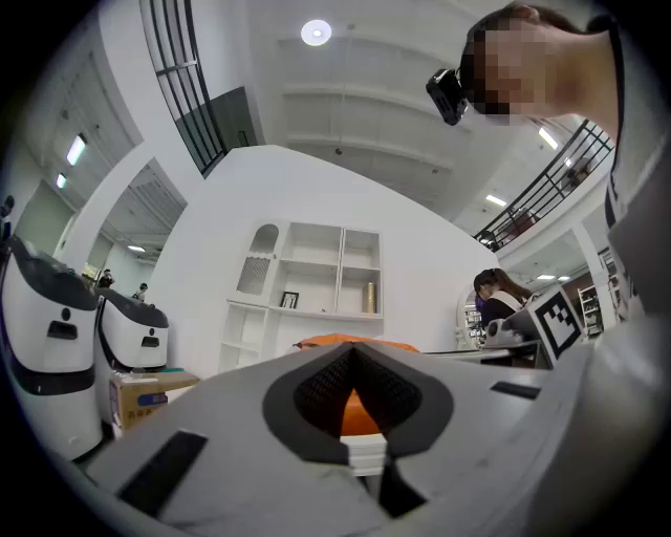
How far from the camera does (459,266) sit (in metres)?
1.335

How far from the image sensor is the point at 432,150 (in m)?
3.513

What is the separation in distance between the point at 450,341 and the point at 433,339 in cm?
16.8

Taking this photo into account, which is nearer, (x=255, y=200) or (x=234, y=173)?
(x=255, y=200)

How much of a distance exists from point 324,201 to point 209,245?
1.212 m

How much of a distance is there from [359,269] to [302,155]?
6.268 feet

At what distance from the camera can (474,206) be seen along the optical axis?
4.196m

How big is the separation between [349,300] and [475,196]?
222.53 inches

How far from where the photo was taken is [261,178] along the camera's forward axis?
1.655m

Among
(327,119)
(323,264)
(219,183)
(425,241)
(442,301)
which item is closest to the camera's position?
(323,264)

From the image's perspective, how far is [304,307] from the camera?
1.091 metres

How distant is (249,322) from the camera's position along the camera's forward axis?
39.47 inches

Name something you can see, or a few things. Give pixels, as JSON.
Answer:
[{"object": "pack", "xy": [354, 410]}]

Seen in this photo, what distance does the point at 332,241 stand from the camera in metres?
1.281

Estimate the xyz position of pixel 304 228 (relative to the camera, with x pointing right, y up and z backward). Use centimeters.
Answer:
(-28.3, 27.8, -114.5)

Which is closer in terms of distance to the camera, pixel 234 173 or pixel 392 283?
pixel 392 283

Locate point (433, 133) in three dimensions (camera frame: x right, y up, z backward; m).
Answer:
(2.386, 3.456, -3.079)

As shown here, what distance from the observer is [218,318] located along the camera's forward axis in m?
0.985
